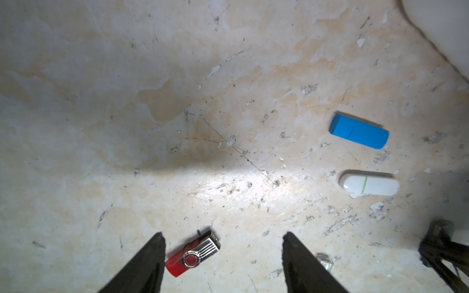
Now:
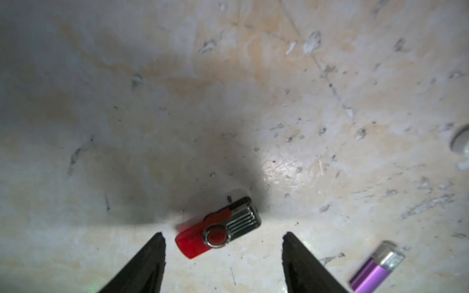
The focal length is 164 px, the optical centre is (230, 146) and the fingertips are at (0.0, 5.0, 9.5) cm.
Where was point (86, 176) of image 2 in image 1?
[108, 227]
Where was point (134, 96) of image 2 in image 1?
[135, 179]
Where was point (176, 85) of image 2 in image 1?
[158, 171]
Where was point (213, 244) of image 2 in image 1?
[189, 265]
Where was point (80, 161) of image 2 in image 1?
[105, 218]
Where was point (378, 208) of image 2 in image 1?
[304, 229]
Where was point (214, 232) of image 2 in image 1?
[189, 256]
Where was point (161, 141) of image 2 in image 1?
[152, 201]
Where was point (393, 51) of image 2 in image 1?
[280, 138]
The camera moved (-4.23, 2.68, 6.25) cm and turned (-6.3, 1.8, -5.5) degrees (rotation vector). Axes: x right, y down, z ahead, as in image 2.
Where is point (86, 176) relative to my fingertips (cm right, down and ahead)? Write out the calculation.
Match in image 1: (108, 227)
Lens distortion: small, but non-square pixels can throw off triangulation
Estimated depth ~ 9.4 cm
Right of the camera = (x - centre x) * depth / focal length = (86 - 230) * 9.4 / 164 = -8.3 cm
Down from the camera = (y - centre y) * depth / focal length = (176 - 146) * 9.4 / 164 = 1.7 cm
Offset = (right, down, depth) - fingertips = (-8.3, 1.7, 9.4) - (0.0, 5.0, 9.5) = (-8.3, -3.3, -0.1) cm
Is that point where the fingertips would close? no
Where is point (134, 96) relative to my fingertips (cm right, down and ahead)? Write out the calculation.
Match in image 1: (135, 179)
Lens distortion: small, but non-square pixels can throw off triangulation
Estimated depth ~ 8.2 cm
Right of the camera ~ -4.8 cm
Down from the camera ~ -2.3 cm
Offset = (right, down, depth) - fingertips = (-4.8, -2.3, 8.2) - (0.0, 5.0, 9.5) = (-4.8, -7.3, -1.3) cm
Is that point where the fingertips would close? no
